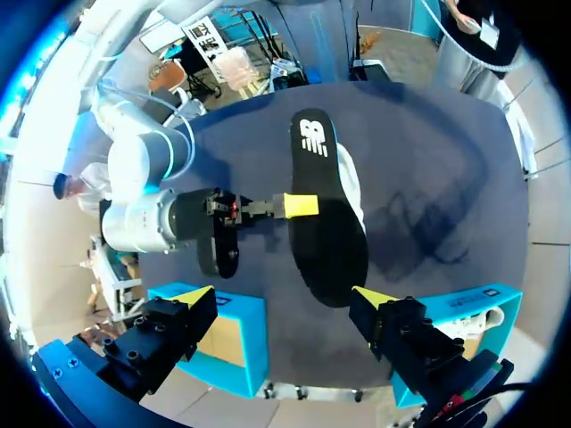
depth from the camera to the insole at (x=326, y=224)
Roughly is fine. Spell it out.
twenty-one centimetres

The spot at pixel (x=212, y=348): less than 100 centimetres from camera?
yep

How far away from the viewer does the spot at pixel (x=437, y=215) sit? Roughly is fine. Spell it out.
thirty-seven centimetres

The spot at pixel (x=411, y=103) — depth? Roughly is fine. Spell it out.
thirty-nine centimetres

